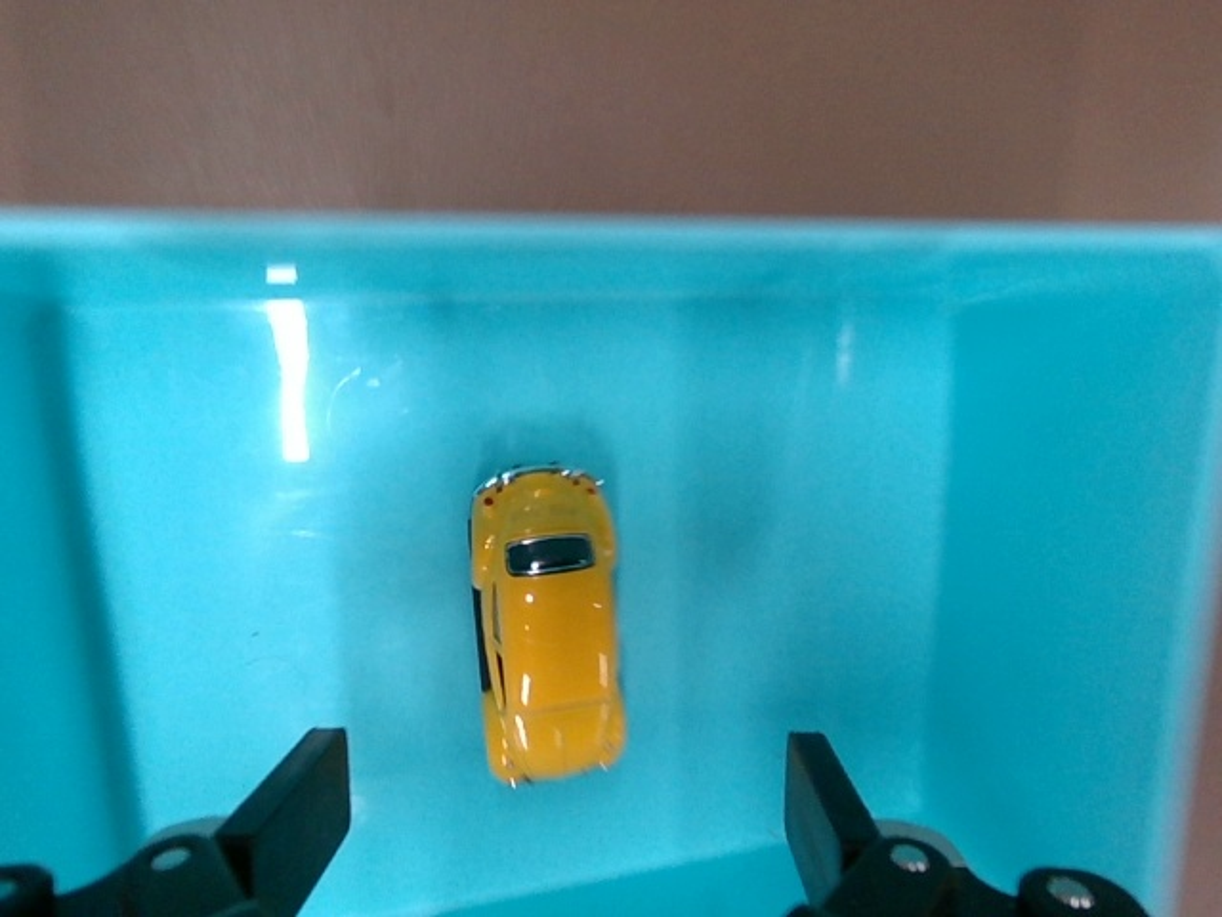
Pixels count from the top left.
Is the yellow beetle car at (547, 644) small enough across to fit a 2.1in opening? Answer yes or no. Yes.
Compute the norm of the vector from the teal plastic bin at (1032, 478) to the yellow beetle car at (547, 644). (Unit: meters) Roughly 0.166m.
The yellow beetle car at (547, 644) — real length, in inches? My estimate is 3.6in.
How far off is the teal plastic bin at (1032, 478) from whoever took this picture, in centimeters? It's roughly 24.1cm from the lens.
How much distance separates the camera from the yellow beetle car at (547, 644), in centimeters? Its depth is about 21.3cm.
